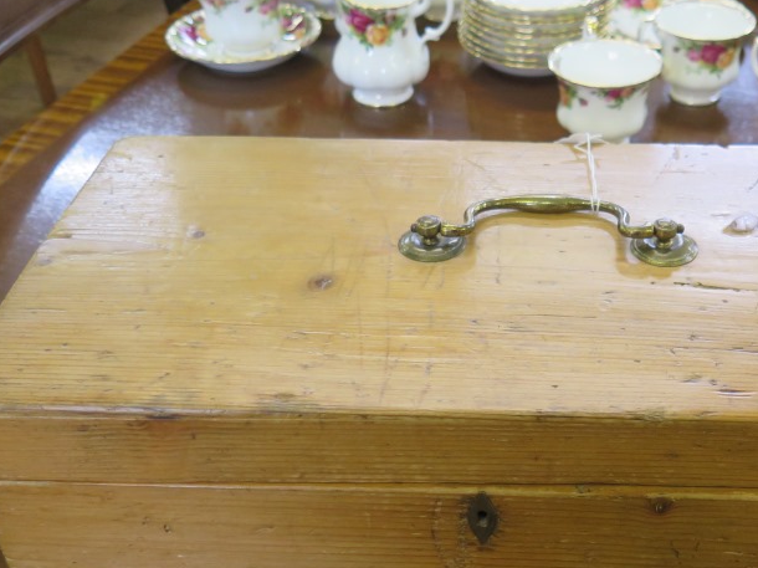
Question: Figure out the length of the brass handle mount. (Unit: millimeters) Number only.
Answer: 164

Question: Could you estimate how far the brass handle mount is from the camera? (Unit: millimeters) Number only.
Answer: 841

